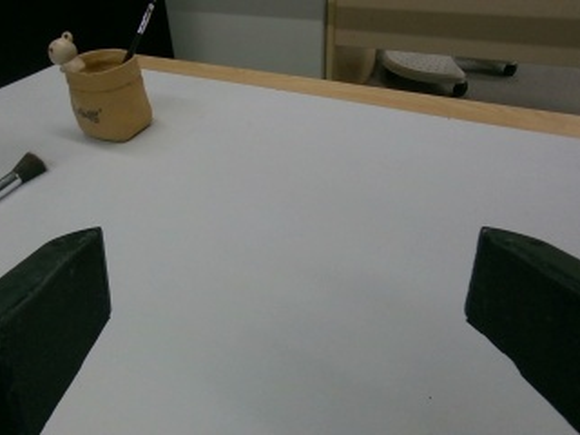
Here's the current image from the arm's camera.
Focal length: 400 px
Width of the cup please. roughly 7.6 centimetres
From where this photo was taken, how far away is the cup? roughly 39.3 centimetres
